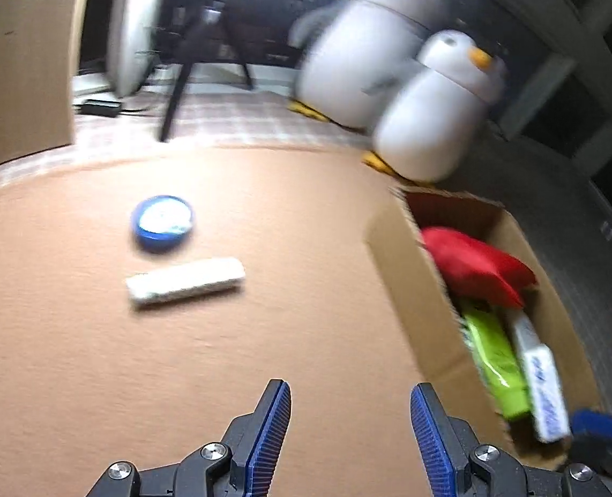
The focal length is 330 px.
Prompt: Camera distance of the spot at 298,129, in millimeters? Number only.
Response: 419

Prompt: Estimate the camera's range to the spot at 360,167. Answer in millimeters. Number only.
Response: 400

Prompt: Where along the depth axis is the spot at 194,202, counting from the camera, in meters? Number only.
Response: 0.286

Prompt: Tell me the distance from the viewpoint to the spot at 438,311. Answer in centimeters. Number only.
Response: 21.8

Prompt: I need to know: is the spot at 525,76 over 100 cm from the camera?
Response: no

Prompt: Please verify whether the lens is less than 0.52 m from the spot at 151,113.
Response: yes

